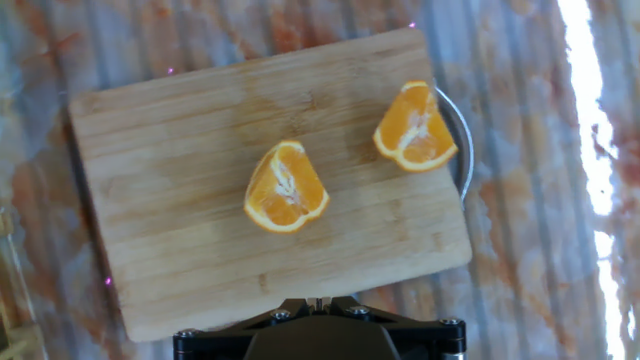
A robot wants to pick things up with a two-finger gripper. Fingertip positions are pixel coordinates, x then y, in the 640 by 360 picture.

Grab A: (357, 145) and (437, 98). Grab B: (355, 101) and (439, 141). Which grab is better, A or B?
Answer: A

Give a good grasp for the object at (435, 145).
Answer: [[392, 85], [419, 178]]

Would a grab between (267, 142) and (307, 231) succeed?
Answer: Yes

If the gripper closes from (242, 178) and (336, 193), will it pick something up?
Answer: Yes

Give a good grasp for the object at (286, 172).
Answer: [[244, 167], [327, 220]]

